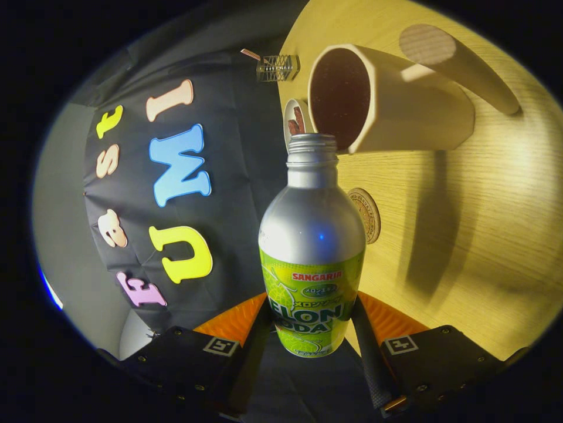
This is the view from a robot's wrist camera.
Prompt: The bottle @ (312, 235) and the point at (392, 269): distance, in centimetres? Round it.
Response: Somewhere around 23 cm.

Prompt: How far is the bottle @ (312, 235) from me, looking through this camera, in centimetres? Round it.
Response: Its depth is about 8 cm.

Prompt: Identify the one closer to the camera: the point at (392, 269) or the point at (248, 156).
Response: Going with the point at (392, 269).

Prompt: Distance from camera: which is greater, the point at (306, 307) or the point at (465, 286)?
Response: It would be the point at (465, 286).

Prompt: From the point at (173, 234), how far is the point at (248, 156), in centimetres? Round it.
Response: About 50 cm.

